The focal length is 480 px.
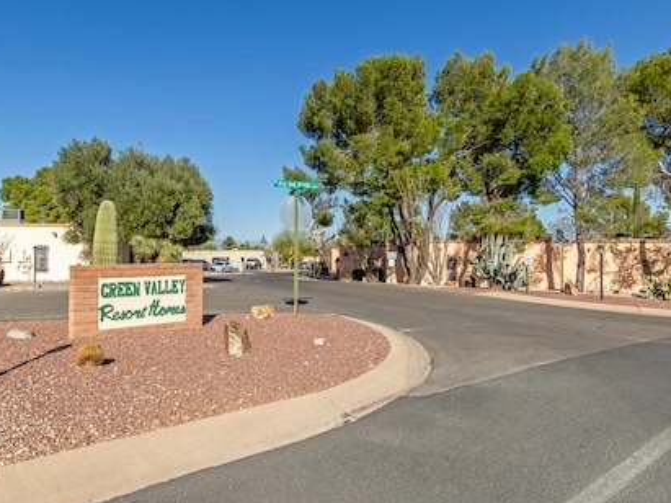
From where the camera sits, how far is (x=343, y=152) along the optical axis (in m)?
27.4

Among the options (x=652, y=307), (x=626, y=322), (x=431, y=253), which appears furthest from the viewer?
(x=431, y=253)

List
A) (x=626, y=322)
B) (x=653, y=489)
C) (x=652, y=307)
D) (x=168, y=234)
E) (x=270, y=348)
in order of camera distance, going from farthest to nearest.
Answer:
1. (x=168, y=234)
2. (x=652, y=307)
3. (x=626, y=322)
4. (x=270, y=348)
5. (x=653, y=489)

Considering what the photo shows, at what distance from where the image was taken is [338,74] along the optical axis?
2709cm

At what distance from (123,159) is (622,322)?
22.8 meters

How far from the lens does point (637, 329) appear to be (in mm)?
12360

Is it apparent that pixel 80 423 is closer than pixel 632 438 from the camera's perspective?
Yes

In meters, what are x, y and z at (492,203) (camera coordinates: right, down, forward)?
(7.46, -2.39, 24.94)

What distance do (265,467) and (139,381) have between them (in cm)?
236

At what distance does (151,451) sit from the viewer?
12.4ft

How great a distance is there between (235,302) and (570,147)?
54.5 ft

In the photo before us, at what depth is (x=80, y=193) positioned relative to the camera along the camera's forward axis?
23472 millimetres

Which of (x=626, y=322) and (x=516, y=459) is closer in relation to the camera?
(x=516, y=459)

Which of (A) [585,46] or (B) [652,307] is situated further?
(A) [585,46]

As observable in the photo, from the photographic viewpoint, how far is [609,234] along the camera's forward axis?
2217 cm

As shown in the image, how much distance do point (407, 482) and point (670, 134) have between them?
78.2 ft

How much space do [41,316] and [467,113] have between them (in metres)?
23.2

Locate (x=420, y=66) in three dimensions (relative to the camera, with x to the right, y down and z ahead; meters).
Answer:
(4.48, -10.15, 27.12)

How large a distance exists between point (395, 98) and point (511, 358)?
20.5 meters

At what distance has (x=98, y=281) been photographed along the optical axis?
7401 millimetres

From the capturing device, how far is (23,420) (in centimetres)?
399

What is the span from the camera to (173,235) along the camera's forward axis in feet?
70.1

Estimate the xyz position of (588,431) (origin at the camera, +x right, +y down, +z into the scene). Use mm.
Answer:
(2302, 1669, 4932)
